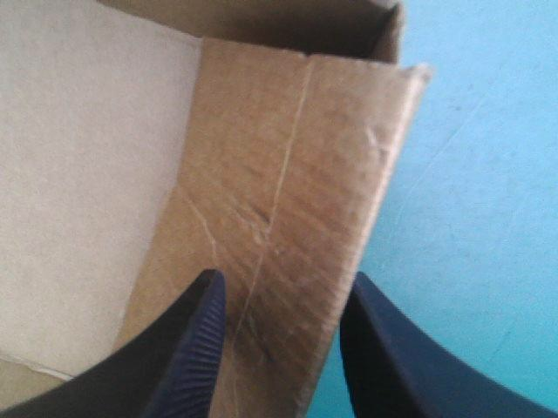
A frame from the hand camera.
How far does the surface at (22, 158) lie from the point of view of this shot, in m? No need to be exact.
About 0.19 m.

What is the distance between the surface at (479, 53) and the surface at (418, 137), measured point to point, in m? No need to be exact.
About 0.04 m.

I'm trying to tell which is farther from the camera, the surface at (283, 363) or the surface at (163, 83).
The surface at (163, 83).

